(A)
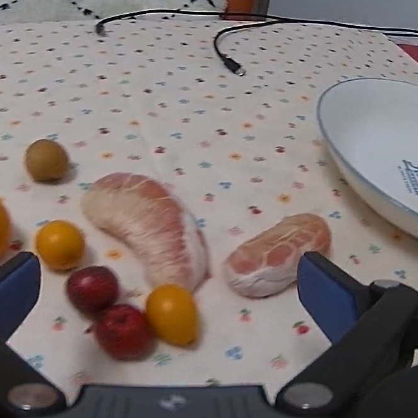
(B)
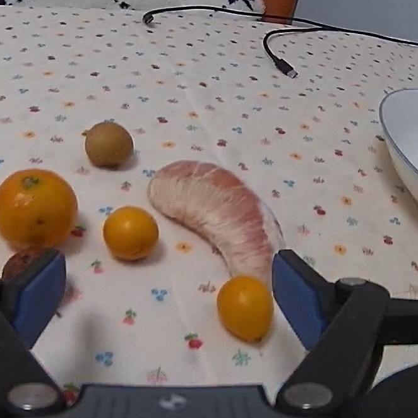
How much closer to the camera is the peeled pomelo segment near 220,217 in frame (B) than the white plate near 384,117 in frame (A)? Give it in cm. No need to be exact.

14 cm

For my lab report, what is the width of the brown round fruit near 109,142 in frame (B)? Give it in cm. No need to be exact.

3 cm

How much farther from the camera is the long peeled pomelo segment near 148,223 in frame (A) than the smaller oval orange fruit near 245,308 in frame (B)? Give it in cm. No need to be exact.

6 cm

